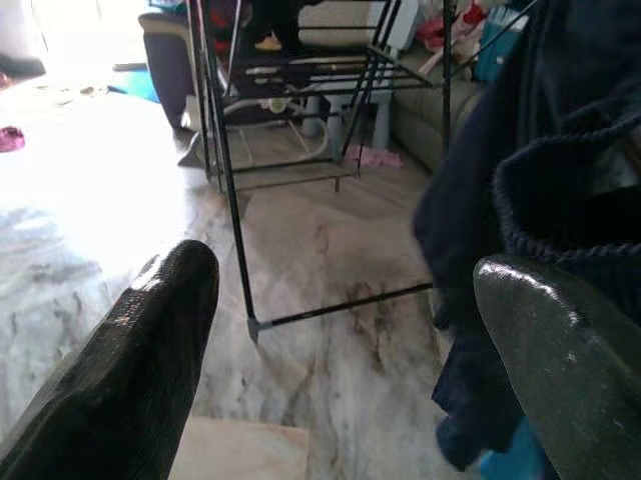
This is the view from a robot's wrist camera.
What's the distance to the surface at column 306, row 267 from the camera position? No need to be exact. Looks like 116 centimetres.
Please report the distance between the lens and the surface at column 129, row 308. No need to be exact. 7 centimetres.
Are the camera and the surface at column 569, row 319 separated by more than 3.2 centimetres? True or false? True.
Which is nearer to the camera, would you say: the surface at column 392, row 428 or the surface at column 492, row 294? The nearer one is the surface at column 492, row 294.
what depth is the surface at column 61, row 210 at
No need to be exact. 129 centimetres or so.
depth from camera for the surface at column 121, row 230
No need to be exact. The camera is 123 centimetres from the surface at column 121, row 230.
Distance from the surface at column 392, row 428 to the surface at column 306, row 267? No need to be exact. Just about 49 centimetres.
